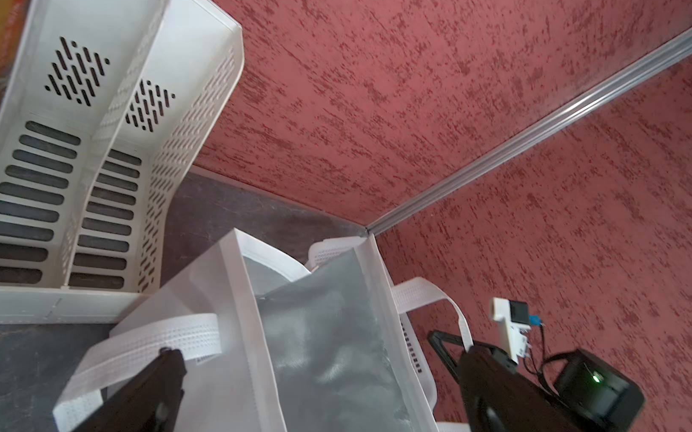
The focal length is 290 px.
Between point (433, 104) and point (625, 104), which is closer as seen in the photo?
point (433, 104)

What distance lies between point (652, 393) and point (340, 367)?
0.66 meters

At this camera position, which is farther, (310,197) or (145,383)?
(310,197)

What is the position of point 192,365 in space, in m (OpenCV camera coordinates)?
(-0.116, 0.104, 0.210)

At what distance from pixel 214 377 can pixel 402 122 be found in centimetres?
55.5

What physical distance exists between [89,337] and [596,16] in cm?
88.2

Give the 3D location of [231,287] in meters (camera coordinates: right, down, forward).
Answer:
(-0.082, 0.047, 0.200)

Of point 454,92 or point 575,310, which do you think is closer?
point 454,92

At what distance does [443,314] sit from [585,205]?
42.0cm

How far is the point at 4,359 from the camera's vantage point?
251mm

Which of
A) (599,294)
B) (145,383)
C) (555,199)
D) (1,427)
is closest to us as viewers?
(145,383)

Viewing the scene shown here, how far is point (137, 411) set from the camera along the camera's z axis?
71mm

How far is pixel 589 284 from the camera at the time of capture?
68.2 cm

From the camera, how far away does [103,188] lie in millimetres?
374

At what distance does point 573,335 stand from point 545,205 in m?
0.28

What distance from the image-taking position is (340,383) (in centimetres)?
31.6

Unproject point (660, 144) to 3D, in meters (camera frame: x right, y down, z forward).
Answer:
(0.652, -0.143, 0.651)

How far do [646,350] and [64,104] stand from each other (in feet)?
3.47

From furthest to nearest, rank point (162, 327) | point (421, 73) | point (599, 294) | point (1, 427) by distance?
point (599, 294)
point (421, 73)
point (1, 427)
point (162, 327)

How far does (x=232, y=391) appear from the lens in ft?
0.62

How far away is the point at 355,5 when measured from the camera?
381mm

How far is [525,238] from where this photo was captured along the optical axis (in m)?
0.77

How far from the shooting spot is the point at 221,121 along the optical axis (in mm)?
483
